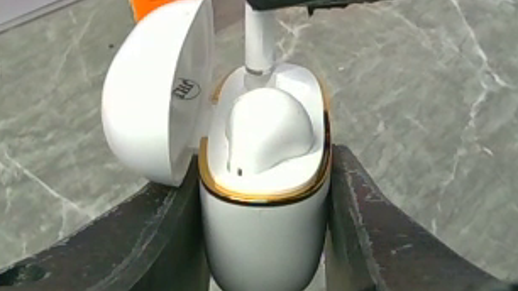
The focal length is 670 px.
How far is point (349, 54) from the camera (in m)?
0.614
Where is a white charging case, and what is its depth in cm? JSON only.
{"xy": [259, 141], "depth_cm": 10.8}
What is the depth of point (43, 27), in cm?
66.4
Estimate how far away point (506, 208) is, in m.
0.462
